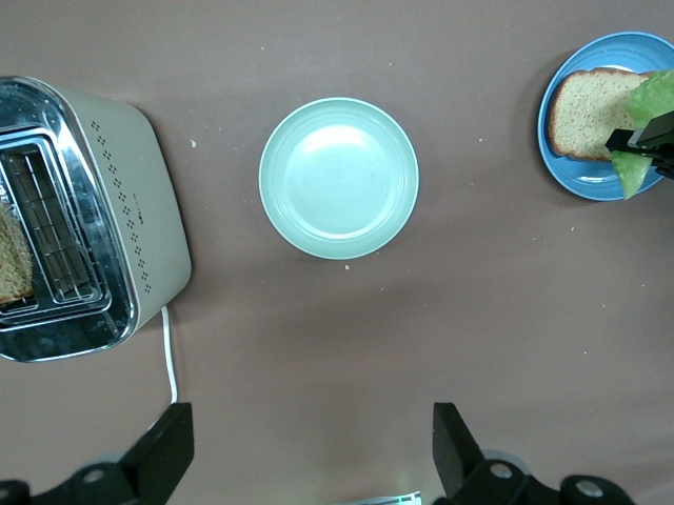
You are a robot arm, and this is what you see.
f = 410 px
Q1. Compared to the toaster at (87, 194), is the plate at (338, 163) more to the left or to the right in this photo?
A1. right

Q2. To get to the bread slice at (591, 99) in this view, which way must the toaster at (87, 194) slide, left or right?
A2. right

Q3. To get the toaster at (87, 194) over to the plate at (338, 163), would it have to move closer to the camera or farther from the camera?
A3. farther

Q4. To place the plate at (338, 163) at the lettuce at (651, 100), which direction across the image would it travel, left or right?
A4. right

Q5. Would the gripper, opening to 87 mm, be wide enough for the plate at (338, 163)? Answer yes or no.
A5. no

